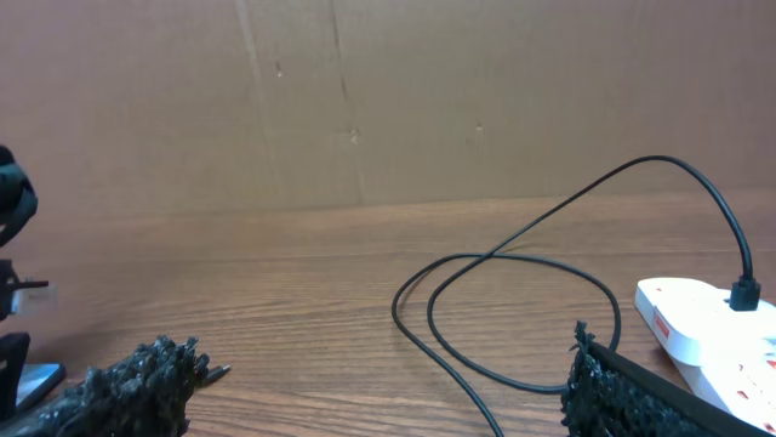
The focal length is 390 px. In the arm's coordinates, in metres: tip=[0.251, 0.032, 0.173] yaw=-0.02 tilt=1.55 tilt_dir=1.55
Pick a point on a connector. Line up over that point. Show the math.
Connector: pixel (745, 291)
Going straight down, the gripper lands: below the picture
Error right in the picture: about 0.226 m
Error up in the picture: about 0.143 m
Picture right, in the arm's axes = (cos(yaw), sin(yaw)) = (cos(-0.02), sin(-0.02)) = (1.000, -0.020)
Picture up, in the arm's axes = (-sin(yaw), cos(yaw)) = (0.020, 1.000)
Move = error right * picture right + error up * picture up = 0.226 * (1.000, -0.020) + 0.143 * (0.020, 1.000) = (0.229, 0.138) m
New position = tip + move = (0.251, 0.032) + (0.229, 0.138) = (0.480, 0.170) m
Length of the move = sqrt(0.229^2 + 0.138^2) = 0.267 m
Already lined up (within 0.02 m)? 0.267 >= 0.02, so no
